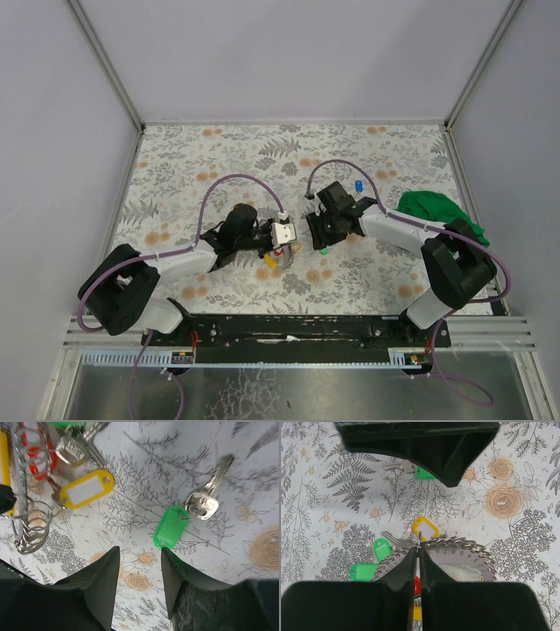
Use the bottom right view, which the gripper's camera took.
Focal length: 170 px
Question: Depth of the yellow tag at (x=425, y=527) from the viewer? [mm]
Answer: That's 204 millimeters.

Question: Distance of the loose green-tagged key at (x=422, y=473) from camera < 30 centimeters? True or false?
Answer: true

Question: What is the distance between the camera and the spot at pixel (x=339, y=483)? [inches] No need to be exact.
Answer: I'd say 10 inches.

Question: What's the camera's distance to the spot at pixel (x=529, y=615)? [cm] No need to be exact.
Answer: Looks like 3 centimeters.

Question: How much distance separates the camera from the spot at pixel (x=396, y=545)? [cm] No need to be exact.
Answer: The spot at pixel (x=396, y=545) sits about 22 centimeters away.

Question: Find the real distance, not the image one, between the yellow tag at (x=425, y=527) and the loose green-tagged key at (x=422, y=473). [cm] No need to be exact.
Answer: 7 centimeters

